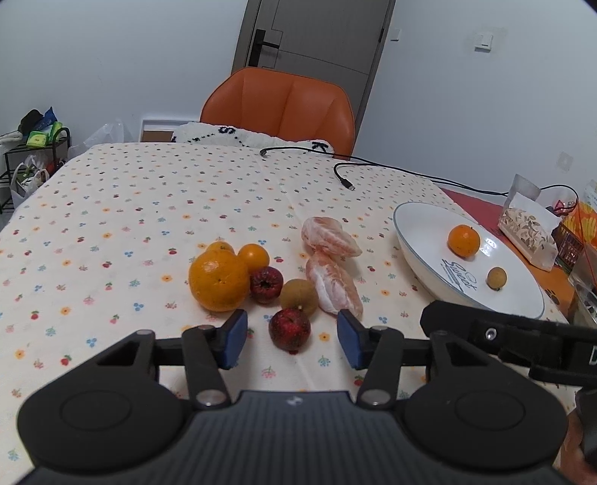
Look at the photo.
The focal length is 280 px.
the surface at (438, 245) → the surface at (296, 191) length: 19.6 centimetres
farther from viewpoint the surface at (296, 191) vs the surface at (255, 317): the surface at (296, 191)
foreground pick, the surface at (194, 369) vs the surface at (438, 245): the surface at (194, 369)
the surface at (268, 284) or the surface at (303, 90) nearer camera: the surface at (268, 284)
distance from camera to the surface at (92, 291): 15.6 centimetres
